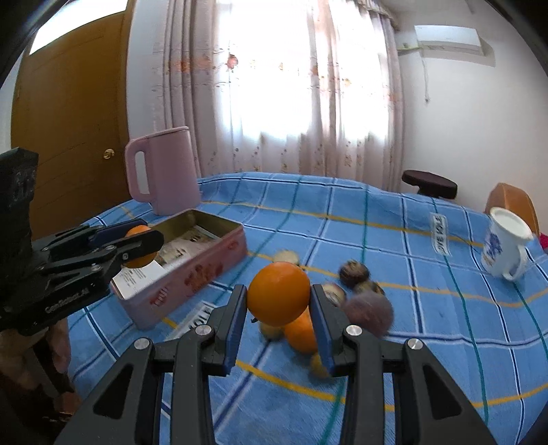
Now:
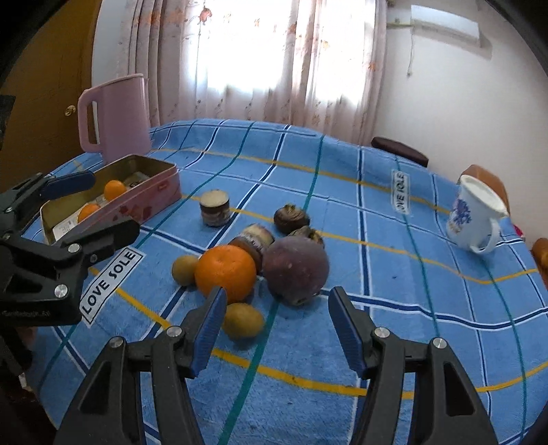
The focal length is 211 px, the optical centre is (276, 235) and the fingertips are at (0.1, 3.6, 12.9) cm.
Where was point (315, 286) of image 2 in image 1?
[384, 331]
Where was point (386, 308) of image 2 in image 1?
[436, 342]
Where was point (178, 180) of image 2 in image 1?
[244, 239]
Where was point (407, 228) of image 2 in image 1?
[448, 268]
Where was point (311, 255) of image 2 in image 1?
[380, 306]
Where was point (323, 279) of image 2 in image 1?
[389, 324]
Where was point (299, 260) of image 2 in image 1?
[372, 312]
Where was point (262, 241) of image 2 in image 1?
[338, 297]
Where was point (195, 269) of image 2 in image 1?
[283, 326]
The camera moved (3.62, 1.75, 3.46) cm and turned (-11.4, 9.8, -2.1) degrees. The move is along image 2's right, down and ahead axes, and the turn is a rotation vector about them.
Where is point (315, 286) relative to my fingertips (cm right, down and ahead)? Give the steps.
Same point in image 1: (384, 331)
Lens distortion: too large to triangulate
Estimated depth ≈ 14.4 cm
Right of the camera ≈ 2.8 cm
Down from the camera ≈ 3.6 cm
From the fingertips = (right, down, depth) − fingertips = (2.8, 3.6, 14.4) − (0.1, 3.6, 12.9) = (2.7, 0.0, 1.5) cm
Between the fingers? maybe
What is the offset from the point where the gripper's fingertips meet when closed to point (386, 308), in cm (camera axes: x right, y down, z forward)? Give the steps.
Same point in image 1: (436, 342)
Lens distortion: too large to triangulate
Estimated depth ≈ 15.4 cm
Right of the camera ≈ 9.4 cm
Down from the camera ≈ 6.3 cm
From the fingertips = (right, down, depth) − fingertips = (9.4, 6.3, 15.4) − (0.1, 3.6, 12.9) = (9.3, 2.7, 2.5) cm
Between the fingers? no
